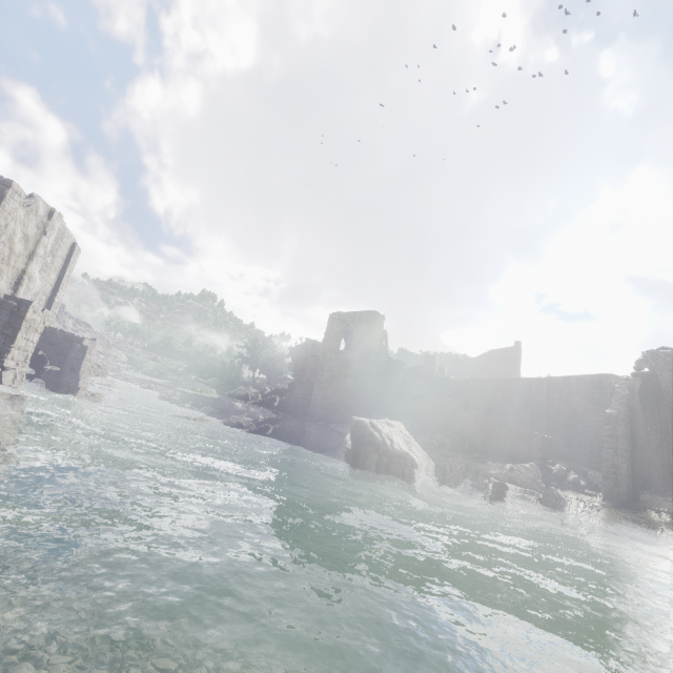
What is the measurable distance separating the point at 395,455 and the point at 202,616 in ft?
35.3

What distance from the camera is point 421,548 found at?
32.8 feet

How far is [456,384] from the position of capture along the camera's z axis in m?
37.1

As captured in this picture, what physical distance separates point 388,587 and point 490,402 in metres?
29.6

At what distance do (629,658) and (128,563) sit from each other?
8.84 meters

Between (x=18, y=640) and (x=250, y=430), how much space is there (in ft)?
82.0

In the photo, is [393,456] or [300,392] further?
[300,392]

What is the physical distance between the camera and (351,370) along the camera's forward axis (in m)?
32.7

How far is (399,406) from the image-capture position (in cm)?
3203

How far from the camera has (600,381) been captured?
2550 centimetres

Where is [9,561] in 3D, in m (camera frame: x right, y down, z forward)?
(-4.04, 2.78, 4.16)

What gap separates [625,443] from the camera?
1474cm

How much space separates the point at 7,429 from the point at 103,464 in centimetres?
258

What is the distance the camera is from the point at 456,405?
24.5 metres

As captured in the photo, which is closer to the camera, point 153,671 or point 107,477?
point 153,671

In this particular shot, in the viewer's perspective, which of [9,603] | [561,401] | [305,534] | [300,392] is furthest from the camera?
[300,392]

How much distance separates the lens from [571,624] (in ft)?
23.2

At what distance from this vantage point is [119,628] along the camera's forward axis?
3.77 m

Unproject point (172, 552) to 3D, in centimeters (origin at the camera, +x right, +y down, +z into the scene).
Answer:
(-285, 376, 586)

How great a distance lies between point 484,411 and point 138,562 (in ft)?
110

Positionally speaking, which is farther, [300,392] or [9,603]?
[300,392]

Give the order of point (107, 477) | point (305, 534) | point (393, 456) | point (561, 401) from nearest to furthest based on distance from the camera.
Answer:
point (107, 477), point (305, 534), point (393, 456), point (561, 401)

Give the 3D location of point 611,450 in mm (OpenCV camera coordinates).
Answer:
(11856, 4919, 14508)
